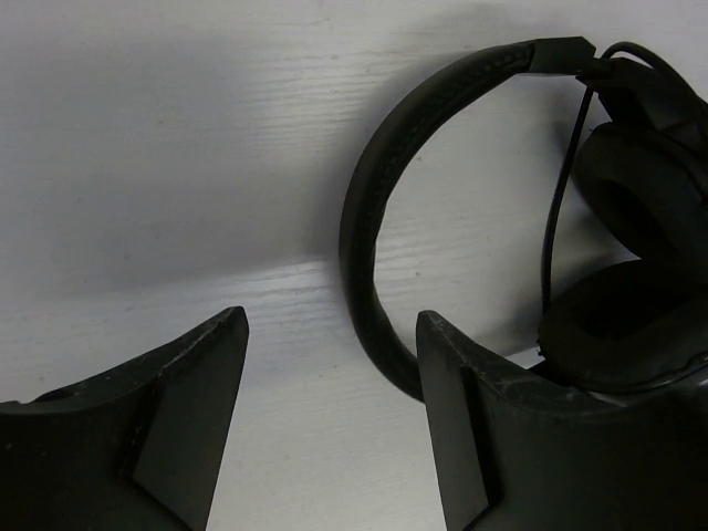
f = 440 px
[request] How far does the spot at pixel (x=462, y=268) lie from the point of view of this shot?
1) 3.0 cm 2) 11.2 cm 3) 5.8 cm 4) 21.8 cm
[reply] 4)
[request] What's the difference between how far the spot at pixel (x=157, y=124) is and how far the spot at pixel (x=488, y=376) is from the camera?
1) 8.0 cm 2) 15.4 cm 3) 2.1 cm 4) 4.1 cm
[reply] 1)
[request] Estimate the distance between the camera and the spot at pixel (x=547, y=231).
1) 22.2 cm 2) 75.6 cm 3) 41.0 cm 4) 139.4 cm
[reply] 1)
